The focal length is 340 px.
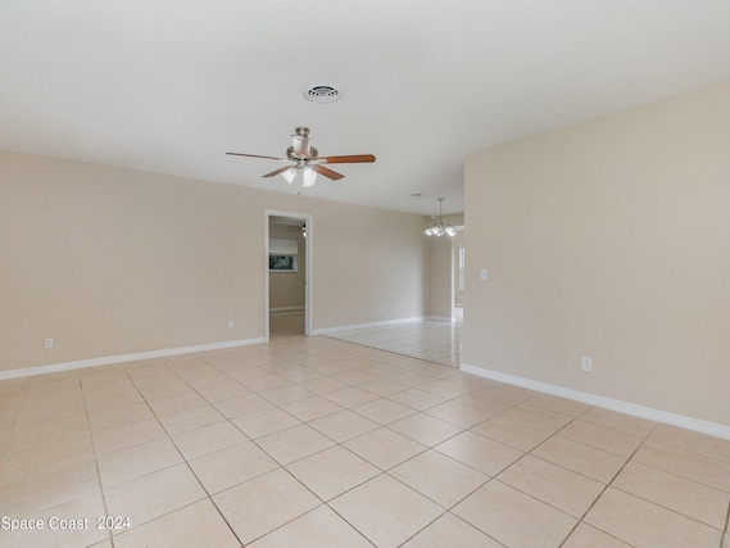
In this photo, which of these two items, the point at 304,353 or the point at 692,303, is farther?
the point at 304,353

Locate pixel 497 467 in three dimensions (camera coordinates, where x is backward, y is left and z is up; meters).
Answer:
(-2.07, -0.80, -1.17)

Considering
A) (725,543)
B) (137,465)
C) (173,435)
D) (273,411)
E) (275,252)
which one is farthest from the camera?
(275,252)

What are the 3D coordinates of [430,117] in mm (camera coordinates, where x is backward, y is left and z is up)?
(-3038, -579, 1395)

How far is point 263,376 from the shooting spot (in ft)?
12.6

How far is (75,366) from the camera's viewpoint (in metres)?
4.06

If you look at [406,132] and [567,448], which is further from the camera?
[406,132]

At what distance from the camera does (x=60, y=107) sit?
9.05 ft

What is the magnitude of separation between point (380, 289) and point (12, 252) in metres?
5.67

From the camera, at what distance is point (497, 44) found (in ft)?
6.72

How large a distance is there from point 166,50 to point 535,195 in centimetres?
334

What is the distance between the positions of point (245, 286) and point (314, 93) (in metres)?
3.66

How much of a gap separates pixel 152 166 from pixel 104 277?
5.09 feet

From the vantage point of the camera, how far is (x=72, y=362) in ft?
13.3

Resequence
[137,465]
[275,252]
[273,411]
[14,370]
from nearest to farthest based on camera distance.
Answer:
1. [137,465]
2. [273,411]
3. [14,370]
4. [275,252]

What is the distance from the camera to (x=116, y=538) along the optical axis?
58.6 inches

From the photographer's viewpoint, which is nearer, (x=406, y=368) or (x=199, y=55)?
(x=199, y=55)

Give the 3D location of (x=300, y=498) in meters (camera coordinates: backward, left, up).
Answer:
(-1.77, 0.34, -1.17)

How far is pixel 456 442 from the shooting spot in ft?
7.83

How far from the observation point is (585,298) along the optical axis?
3.17 meters

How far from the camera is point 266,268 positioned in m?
5.67

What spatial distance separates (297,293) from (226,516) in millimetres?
8382

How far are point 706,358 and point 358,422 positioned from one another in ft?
8.74
